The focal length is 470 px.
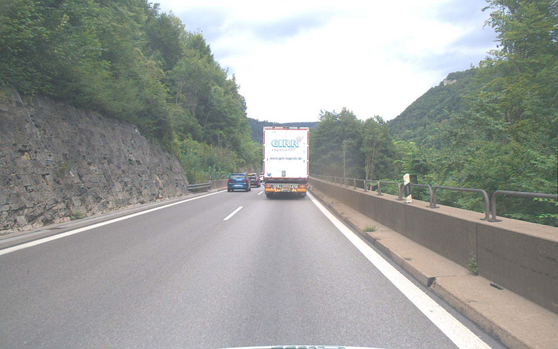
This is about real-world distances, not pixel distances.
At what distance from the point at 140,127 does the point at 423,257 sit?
21.6 m

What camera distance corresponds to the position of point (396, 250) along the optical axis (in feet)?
28.7

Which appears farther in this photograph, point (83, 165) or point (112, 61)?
point (112, 61)

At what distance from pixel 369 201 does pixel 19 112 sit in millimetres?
10809

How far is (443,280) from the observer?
6246 mm

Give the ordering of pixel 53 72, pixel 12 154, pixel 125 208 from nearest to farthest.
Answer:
pixel 12 154, pixel 53 72, pixel 125 208

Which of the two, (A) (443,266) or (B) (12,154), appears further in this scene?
(B) (12,154)

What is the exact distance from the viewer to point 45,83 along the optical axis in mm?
15582

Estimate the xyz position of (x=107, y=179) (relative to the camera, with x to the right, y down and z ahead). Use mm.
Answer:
(-6959, 279, 18492)

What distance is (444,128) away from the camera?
2605 cm

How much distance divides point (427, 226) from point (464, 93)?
33.1 meters

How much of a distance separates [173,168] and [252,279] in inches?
949

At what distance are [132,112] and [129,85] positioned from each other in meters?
1.58

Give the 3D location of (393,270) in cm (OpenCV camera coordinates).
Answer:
(177, 152, 758)

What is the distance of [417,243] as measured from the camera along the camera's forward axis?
30.1 ft

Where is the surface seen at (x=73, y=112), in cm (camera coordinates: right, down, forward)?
(-788, -212, 1765)

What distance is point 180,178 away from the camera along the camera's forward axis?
31092 mm

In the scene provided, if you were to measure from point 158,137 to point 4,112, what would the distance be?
54.0ft

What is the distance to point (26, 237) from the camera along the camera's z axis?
11036 millimetres

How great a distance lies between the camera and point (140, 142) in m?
24.9

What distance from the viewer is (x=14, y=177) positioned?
12.2 meters

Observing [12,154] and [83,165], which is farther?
[83,165]

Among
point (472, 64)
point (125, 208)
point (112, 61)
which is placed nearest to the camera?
point (125, 208)
